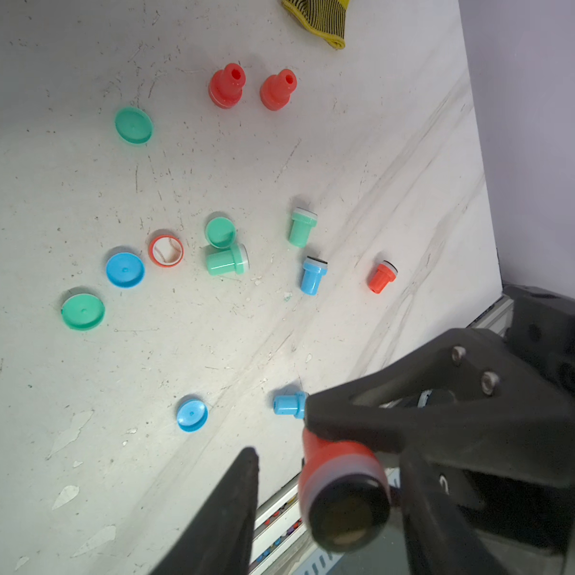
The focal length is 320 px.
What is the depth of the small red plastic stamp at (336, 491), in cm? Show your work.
Actual size ~ 2.6 cm
Edge pixels: (298, 489), (390, 496)
Size in pixels = sqrt((390 - 298)**2 + (496 - 489)**2) = 92 px
Depth = focal length * actual size / size in pixels = 320 * 2.6 / 92 = 9.0 cm
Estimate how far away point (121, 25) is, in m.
0.249
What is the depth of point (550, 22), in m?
0.453
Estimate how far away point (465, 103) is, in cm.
49.9
